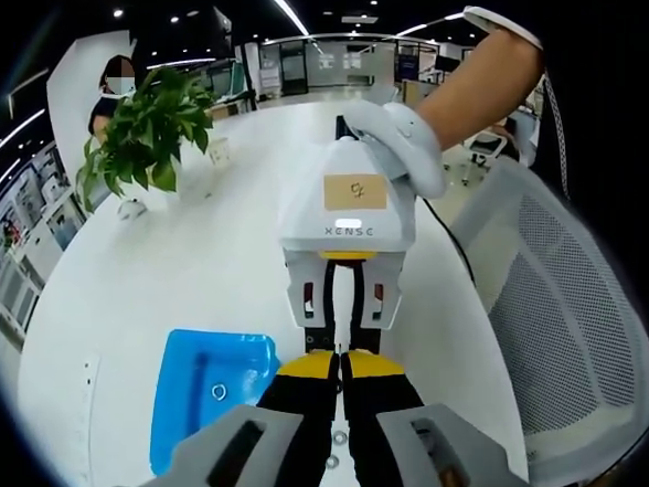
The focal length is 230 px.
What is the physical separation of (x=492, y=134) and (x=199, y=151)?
2.069m

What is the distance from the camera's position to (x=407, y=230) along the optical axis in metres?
0.098

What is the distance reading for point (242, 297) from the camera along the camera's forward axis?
0.293m

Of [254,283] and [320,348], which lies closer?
[320,348]

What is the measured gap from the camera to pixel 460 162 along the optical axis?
216.0 cm

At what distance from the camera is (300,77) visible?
4.972 meters

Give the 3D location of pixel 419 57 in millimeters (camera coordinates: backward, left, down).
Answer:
(-3741, -2096, -4282)

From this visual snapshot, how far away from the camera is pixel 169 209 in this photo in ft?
1.615

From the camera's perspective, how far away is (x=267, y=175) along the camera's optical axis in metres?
0.551

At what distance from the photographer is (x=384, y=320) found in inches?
6.28

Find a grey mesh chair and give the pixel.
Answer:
[565, 334]

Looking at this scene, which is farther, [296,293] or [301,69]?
[301,69]

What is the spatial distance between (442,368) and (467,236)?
0.216 m

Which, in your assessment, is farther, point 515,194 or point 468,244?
point 468,244

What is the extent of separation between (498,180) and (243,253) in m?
0.404

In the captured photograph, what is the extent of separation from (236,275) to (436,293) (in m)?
0.277

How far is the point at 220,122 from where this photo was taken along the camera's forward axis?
130.1cm

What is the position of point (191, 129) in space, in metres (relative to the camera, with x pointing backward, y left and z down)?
(-0.381, 0.276, -0.232)
